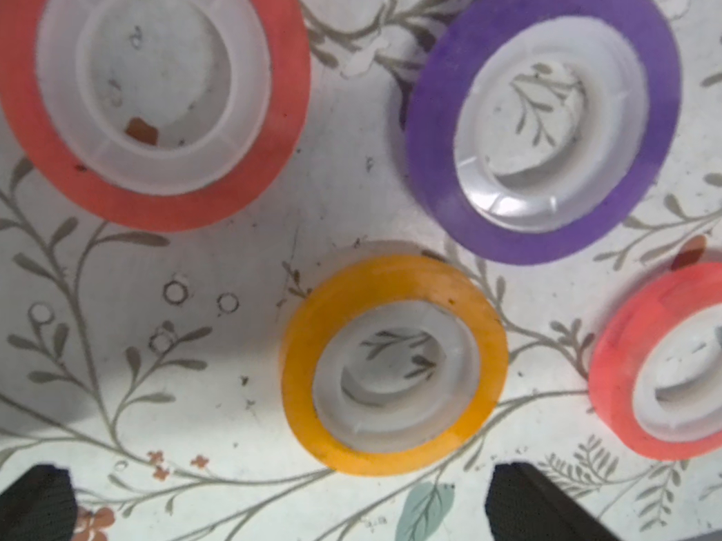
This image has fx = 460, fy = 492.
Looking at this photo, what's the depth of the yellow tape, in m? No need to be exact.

Approximately 0.10 m.

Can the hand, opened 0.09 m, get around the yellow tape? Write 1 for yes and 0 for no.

1

